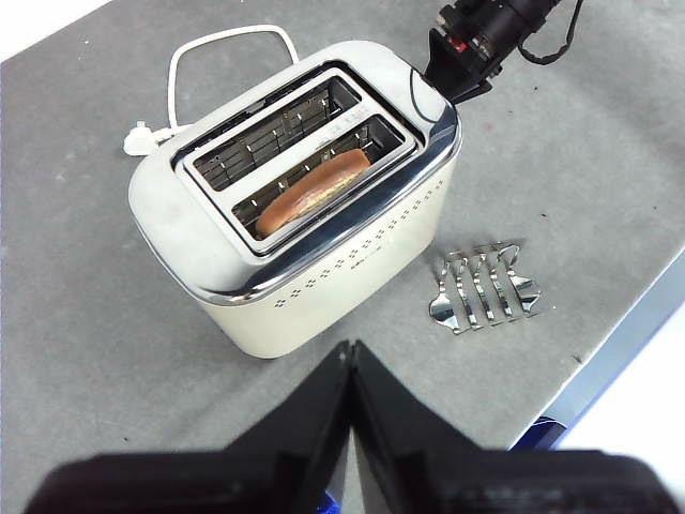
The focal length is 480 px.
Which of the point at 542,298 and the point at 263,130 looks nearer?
the point at 263,130

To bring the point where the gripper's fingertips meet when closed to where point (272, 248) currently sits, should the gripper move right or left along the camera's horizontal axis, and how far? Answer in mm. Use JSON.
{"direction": "left", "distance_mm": 54}

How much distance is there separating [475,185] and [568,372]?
0.226m

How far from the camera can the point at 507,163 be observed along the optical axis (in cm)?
57.9

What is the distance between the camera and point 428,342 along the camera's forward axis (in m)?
0.490

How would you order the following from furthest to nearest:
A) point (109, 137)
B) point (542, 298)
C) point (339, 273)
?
point (109, 137)
point (542, 298)
point (339, 273)

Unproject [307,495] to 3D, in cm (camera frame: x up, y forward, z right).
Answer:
(-3.6, 7.3, -0.6)

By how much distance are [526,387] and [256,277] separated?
29.5 centimetres

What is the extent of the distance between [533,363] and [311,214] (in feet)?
0.925

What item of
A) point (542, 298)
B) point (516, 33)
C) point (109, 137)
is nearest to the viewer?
point (516, 33)

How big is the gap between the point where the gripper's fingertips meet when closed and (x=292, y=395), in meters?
0.037

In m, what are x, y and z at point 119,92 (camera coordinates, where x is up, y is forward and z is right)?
(0.215, 0.636, -0.301)

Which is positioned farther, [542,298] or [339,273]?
[542,298]

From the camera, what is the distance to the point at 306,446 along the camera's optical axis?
0.259 ft

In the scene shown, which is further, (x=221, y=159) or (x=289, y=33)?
(x=289, y=33)

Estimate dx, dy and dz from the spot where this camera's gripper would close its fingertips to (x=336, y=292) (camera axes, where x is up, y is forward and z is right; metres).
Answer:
(-0.003, 0.279, -0.012)

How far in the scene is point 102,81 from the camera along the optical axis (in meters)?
0.645

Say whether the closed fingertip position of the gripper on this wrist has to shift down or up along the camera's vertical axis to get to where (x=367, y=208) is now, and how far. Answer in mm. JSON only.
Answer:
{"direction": "up", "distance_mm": 62}

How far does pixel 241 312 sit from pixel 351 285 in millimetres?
116

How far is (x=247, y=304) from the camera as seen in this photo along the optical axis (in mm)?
327

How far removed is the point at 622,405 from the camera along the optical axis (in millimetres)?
472

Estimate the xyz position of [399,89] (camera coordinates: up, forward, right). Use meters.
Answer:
(0.136, 0.392, 0.039)

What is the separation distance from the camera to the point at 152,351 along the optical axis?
1.612 feet

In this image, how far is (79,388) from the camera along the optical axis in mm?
477

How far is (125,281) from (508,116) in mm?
490

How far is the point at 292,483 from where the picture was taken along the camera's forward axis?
0.064 meters

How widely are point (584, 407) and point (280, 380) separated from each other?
295 mm
